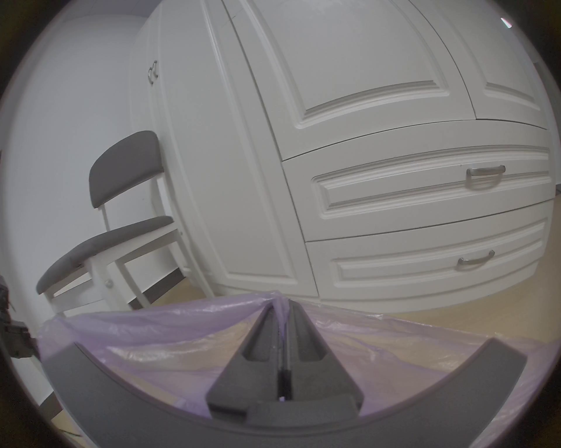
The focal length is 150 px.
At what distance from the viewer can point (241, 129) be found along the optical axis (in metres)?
0.302

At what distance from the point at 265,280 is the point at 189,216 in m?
0.358

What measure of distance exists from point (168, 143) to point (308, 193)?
0.522 meters

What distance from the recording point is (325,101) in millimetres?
217

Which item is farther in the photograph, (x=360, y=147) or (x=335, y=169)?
(x=335, y=169)

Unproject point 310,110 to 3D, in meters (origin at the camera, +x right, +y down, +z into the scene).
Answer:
(0.055, -0.208, 0.233)

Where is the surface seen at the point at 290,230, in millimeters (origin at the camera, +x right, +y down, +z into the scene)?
(24, 13, 348)

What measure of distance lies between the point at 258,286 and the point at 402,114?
1.883ft

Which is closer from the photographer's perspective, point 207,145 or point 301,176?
point 301,176

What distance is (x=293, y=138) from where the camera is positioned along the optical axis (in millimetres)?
267

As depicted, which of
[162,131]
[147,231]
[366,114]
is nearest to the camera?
[366,114]

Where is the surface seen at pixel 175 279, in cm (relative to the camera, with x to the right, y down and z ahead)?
(-72.4, 38.0, 88.0)

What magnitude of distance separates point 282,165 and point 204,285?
536 millimetres

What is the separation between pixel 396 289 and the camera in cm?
28.4

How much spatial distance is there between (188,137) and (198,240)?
1.207 ft

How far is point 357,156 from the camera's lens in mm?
231

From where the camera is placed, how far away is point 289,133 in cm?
26.6

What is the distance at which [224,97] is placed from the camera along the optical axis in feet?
0.933

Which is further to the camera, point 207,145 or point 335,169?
point 207,145

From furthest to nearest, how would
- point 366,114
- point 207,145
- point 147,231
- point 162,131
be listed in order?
point 162,131 → point 207,145 → point 147,231 → point 366,114

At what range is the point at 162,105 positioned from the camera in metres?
0.368

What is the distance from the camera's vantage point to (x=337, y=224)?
294 mm

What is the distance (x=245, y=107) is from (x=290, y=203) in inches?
9.35
